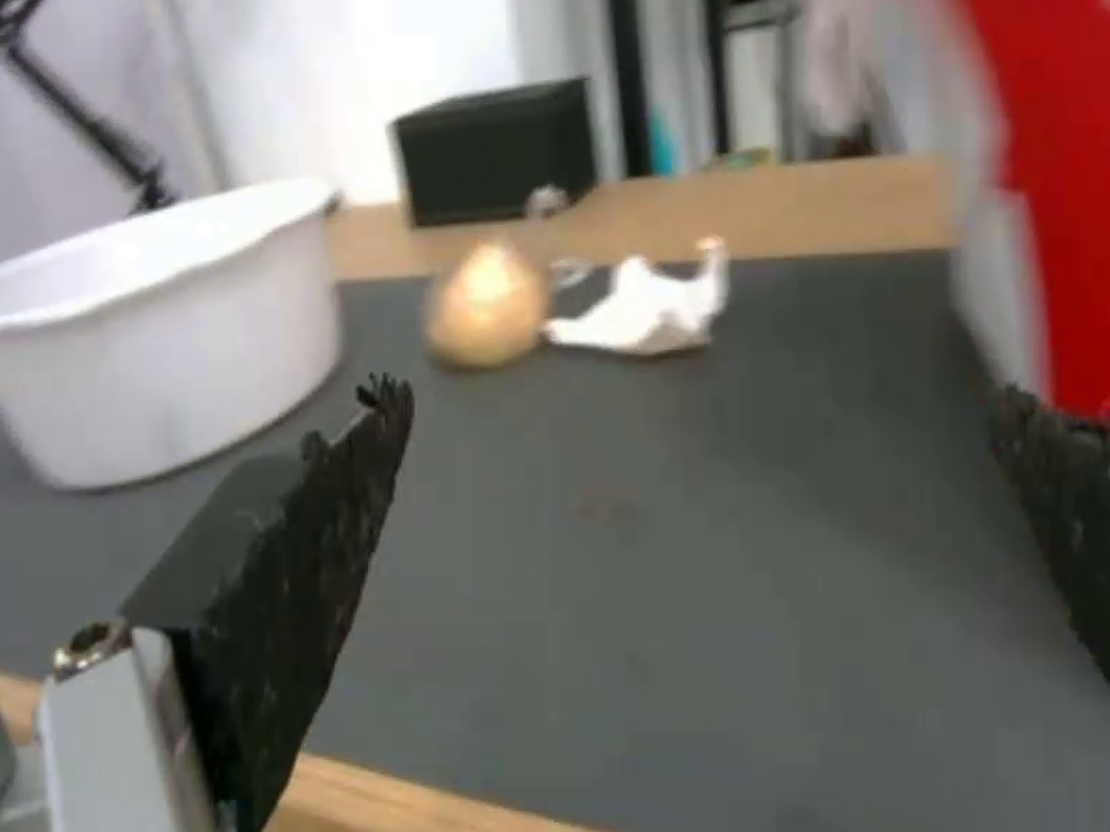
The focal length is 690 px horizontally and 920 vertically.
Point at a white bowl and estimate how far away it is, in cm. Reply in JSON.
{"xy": [139, 345], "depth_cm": 36.5}
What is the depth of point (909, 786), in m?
0.193
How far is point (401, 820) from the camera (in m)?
0.213
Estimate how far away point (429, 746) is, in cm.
23.1
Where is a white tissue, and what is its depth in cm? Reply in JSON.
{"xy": [654, 312], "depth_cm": 42.8}
